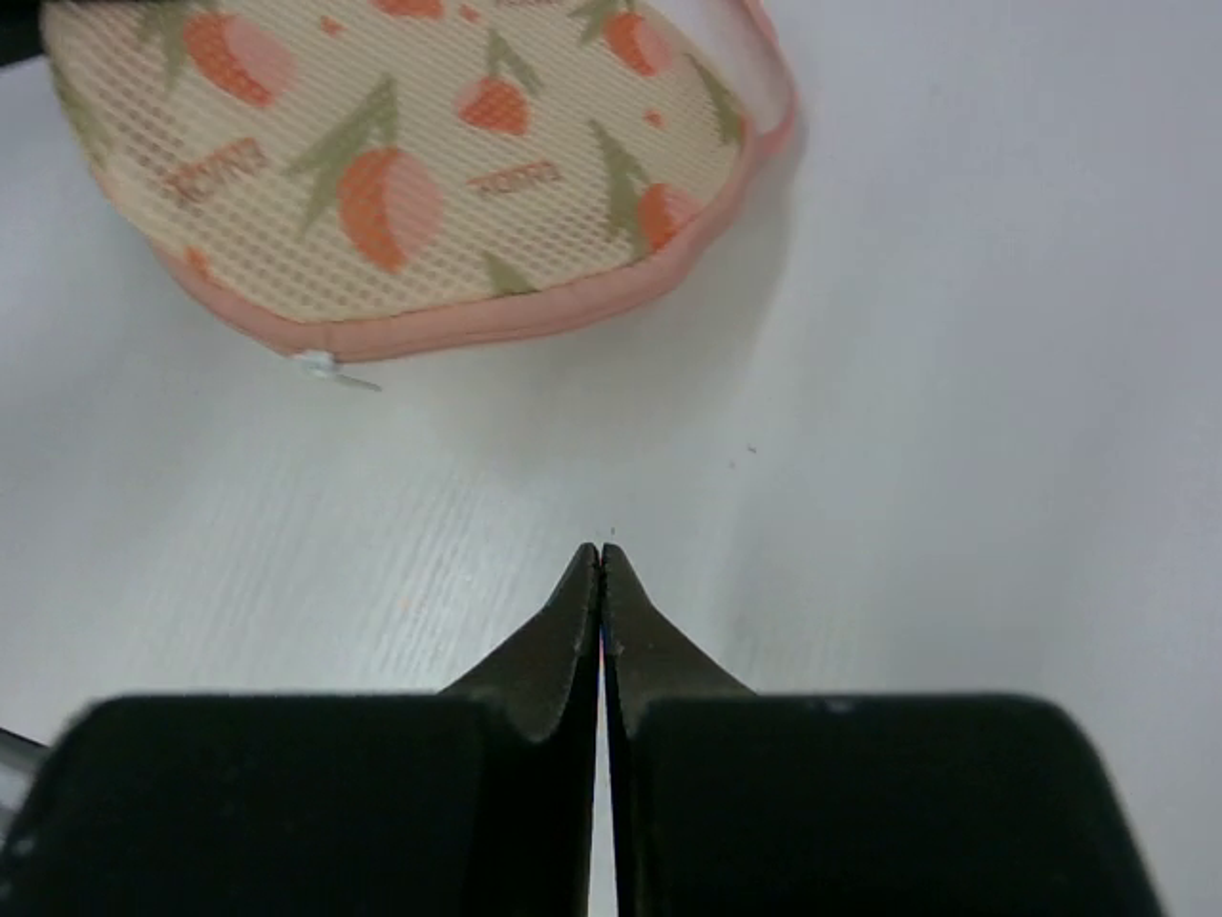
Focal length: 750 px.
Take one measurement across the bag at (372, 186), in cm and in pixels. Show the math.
Physical span ≈ 16.3 cm
Opposite edges: (102, 186), (745, 186)
Apparent span = 745 - 102 = 643 px
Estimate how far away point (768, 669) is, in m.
0.234
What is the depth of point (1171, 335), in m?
0.243
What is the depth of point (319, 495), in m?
0.257
